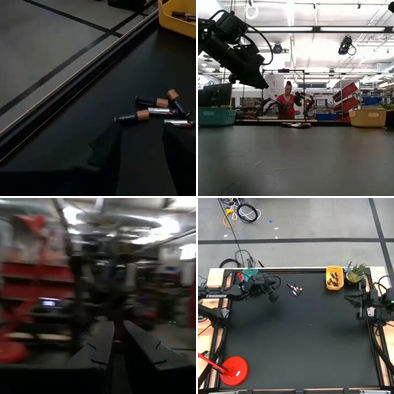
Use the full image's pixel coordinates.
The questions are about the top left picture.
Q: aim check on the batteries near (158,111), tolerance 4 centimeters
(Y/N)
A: N.
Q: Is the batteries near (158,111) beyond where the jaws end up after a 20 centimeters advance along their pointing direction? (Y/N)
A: N.
